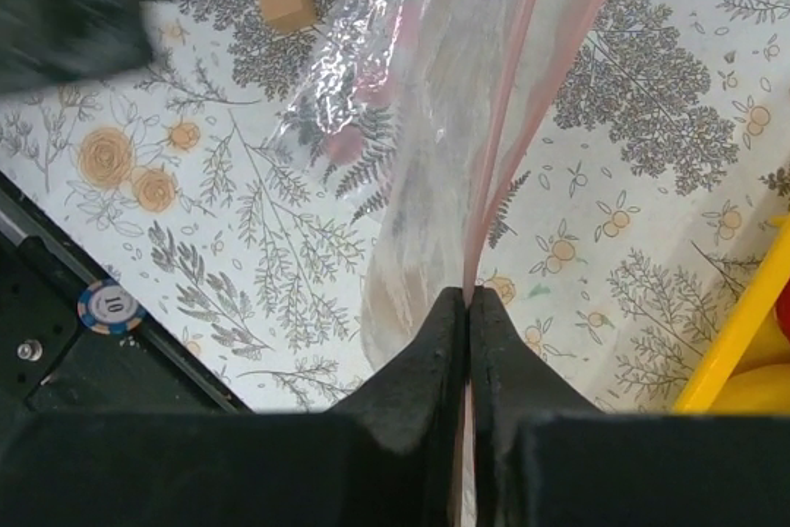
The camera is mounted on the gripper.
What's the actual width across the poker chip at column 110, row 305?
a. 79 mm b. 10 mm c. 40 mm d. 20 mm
c.
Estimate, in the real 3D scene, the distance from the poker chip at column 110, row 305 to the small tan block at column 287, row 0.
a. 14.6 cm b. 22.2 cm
b.
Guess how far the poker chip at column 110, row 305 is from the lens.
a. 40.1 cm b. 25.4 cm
a.
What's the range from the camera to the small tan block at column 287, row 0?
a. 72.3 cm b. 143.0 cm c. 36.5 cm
c.
